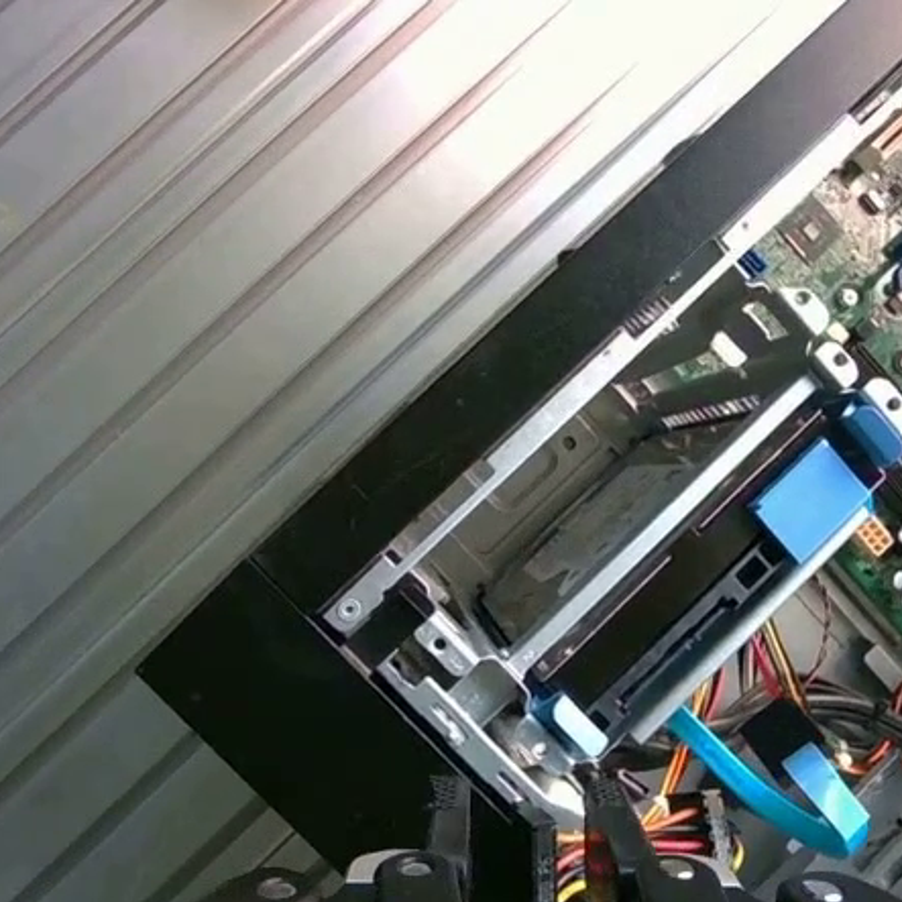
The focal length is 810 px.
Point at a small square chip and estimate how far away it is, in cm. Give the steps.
Position in the image: (809, 229)
Endpoints: (792, 248), (828, 212)
Span in pixels = sqrt((828 - 792)**2 + (248 - 212)**2) = 51 px
Real span ~ 2.3 cm
Depth = focal length * real span / span in pixels = 810 * 2.3 / 51 = 36.5 cm
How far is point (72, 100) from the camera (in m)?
0.334
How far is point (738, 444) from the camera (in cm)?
20.4
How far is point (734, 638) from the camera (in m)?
0.209
